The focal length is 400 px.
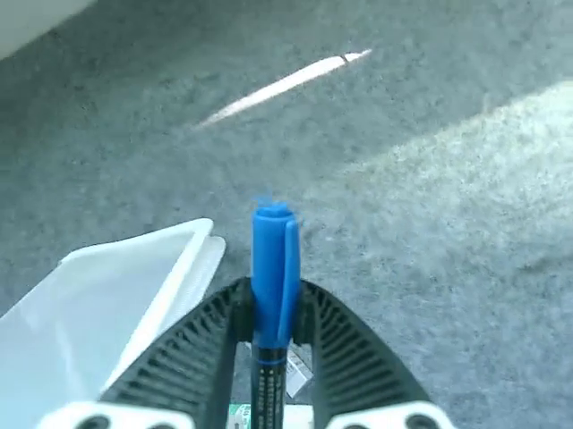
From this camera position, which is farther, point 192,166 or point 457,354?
point 192,166

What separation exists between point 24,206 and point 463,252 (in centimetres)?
36.3

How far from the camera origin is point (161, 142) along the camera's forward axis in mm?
318

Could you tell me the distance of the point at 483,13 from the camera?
0.811 ft

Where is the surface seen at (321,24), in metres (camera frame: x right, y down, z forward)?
(0.017, -0.134, 0.284)

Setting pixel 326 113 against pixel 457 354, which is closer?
pixel 457 354

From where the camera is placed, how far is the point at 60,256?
337 mm

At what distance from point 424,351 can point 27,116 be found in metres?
0.394

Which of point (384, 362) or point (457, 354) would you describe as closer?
point (384, 362)

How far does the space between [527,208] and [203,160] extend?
216 mm

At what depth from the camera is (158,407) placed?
7.7cm

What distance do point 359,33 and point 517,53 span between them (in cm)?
9.8

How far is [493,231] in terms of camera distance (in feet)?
0.745

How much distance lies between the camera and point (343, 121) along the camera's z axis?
0.268 meters

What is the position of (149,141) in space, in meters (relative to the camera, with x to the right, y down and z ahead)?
(-0.118, -0.059, 0.322)

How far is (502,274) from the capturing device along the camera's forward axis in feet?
0.728

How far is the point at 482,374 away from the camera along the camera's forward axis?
21.8 cm

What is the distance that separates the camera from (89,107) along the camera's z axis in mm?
350

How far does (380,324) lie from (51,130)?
0.328 m

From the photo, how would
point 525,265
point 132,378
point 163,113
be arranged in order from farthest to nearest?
point 163,113 > point 525,265 > point 132,378

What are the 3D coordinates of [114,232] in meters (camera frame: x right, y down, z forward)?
(-0.146, 0.014, 0.321)

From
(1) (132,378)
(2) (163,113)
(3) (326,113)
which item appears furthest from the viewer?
(2) (163,113)

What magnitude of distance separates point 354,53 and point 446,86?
66 millimetres
